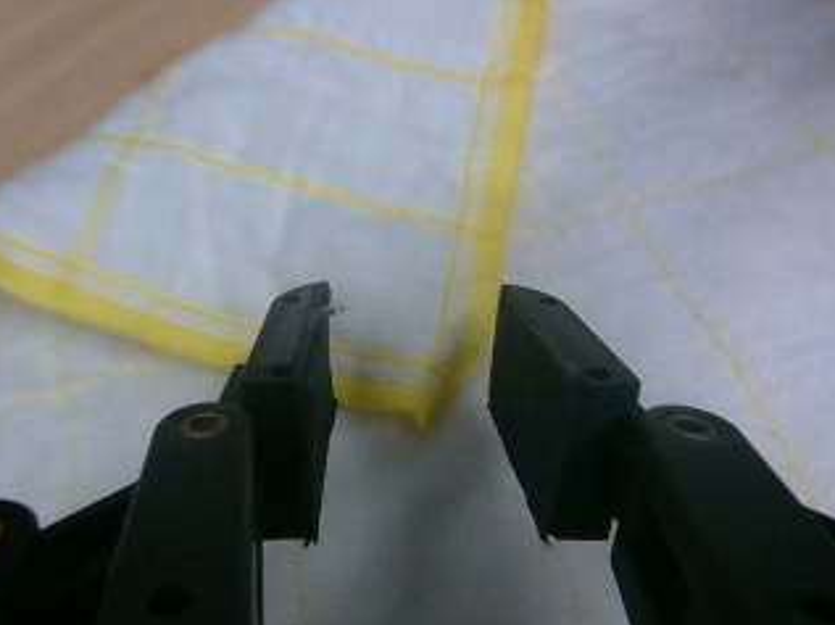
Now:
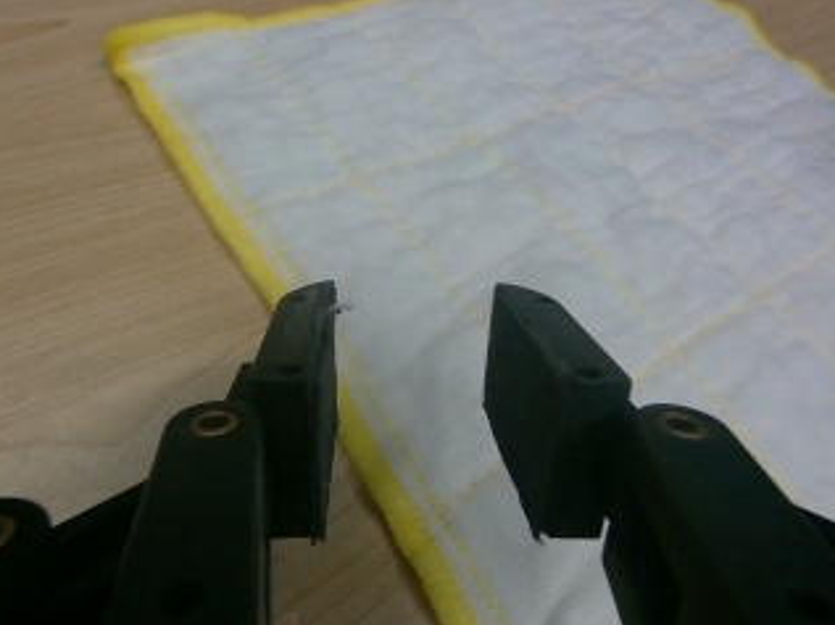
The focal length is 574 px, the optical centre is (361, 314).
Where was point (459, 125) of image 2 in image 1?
[408, 27]
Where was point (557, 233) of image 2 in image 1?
[544, 129]
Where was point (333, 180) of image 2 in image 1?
[267, 142]
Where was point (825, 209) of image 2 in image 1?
out of view
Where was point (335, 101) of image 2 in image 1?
[260, 45]
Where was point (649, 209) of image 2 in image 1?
[666, 62]
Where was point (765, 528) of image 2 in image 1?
on the gripper
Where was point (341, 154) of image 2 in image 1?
[273, 107]
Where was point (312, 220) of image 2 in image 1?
[249, 197]
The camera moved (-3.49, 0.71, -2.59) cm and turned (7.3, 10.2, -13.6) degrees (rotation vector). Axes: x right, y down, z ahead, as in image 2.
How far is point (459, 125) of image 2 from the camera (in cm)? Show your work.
Same point in image 1: (408, 27)
Lens distortion: small
Corrected for the turn = (408, 27) rotated by (-7.3, -10.2, 13.6) degrees = (361, 121)
Parallax in x = 361 − 459 = -98 px
Pixels from centre = 361 − 361 = 0 px
Depth = (focal length × move right − pixels from centre × move ahead) ÷ parallax = (574 × (-3.49) − 0 × (-2.59)) ÷ (-98) = (-2003.26 − 0) ÷ (-98) = -2003.26 ÷ (-98) = 20.4 cm
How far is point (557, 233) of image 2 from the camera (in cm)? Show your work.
Same point in image 1: (544, 129)
Lens distortion: small
Corrected for the turn = (544, 129) rotated by (-7.3, -10.2, 13.6) degrees = (461, 245)
Parallax in x = 461 − 557 = -96 px
Pixels from centre = 461 − 361 = 100 px
Depth = (focal length × move right − pixels from centre × move ahead) ÷ parallax = (574 × (-3.49) − 100 × (-2.59)) ÷ (-96) = (-2003.26 − (-259)) ÷ (-96) = -1744.26 ÷ (-96) = 18.2 cm
